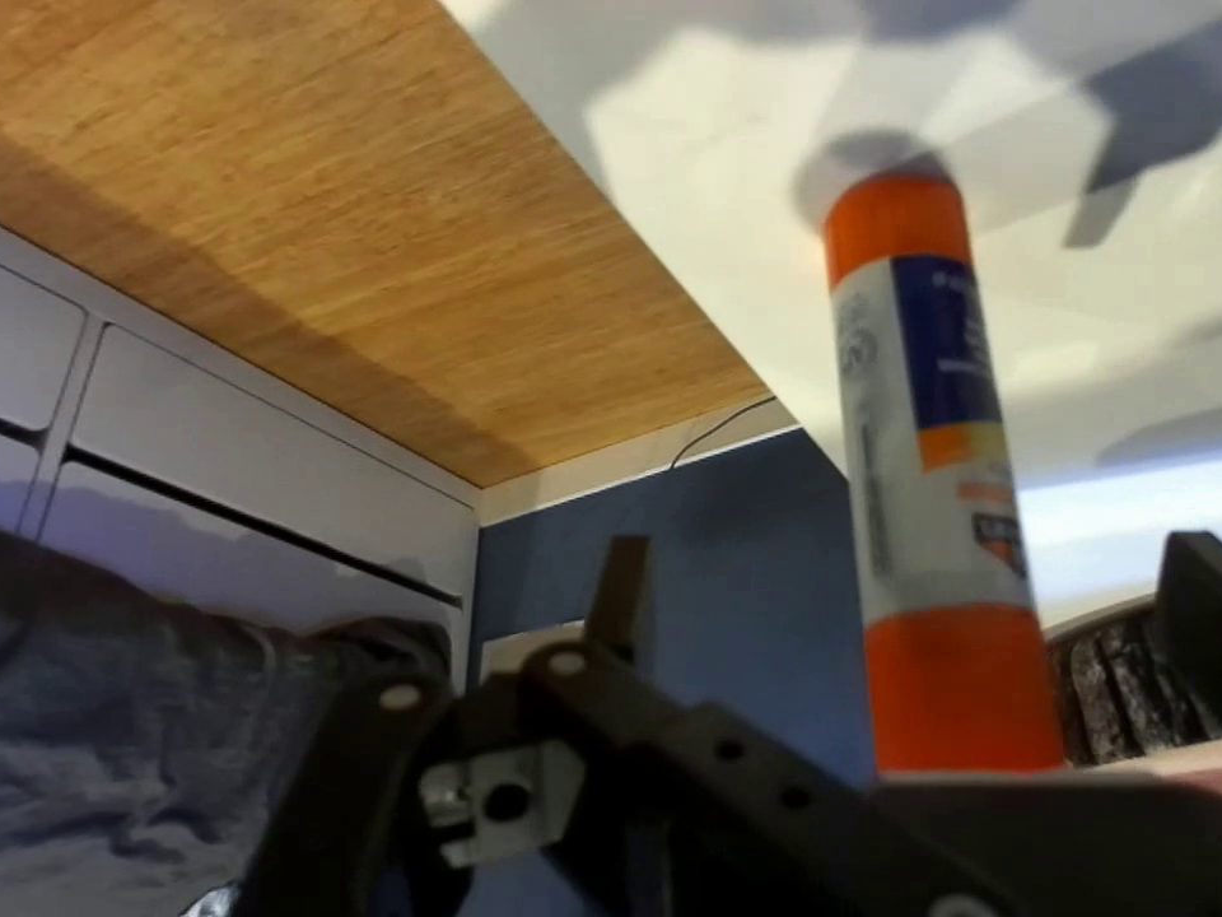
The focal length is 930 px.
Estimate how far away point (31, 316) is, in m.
1.23
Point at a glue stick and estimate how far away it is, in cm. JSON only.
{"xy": [961, 696], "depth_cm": 12.8}
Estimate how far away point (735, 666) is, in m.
1.51
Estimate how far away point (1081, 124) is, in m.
0.16
